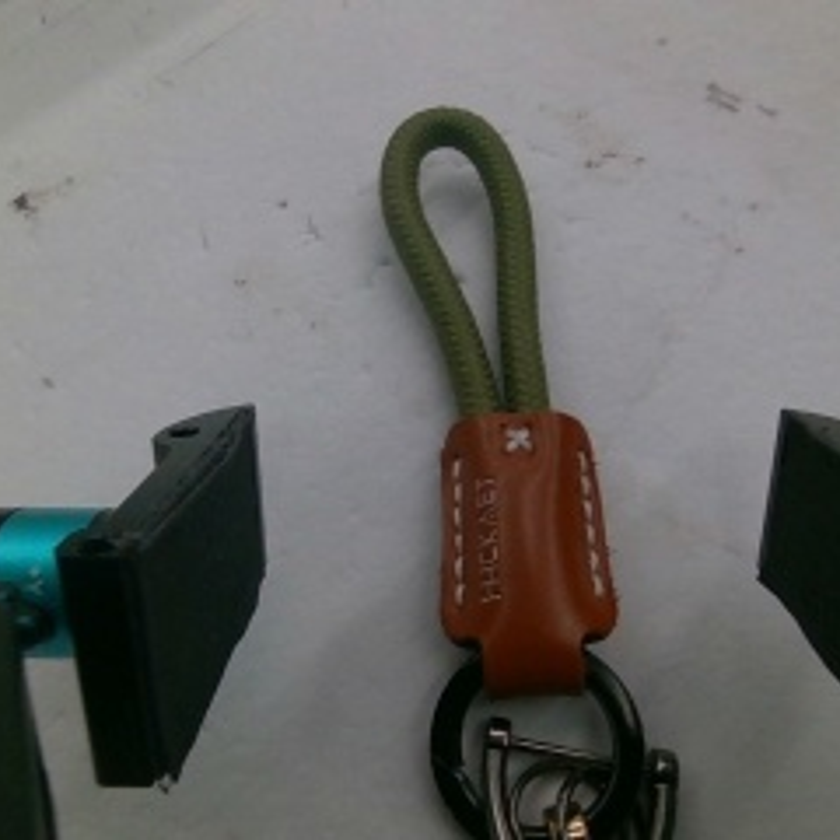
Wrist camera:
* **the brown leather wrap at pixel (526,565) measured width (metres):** 0.023
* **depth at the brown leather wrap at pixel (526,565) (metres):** 0.103
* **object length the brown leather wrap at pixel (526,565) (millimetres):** 39
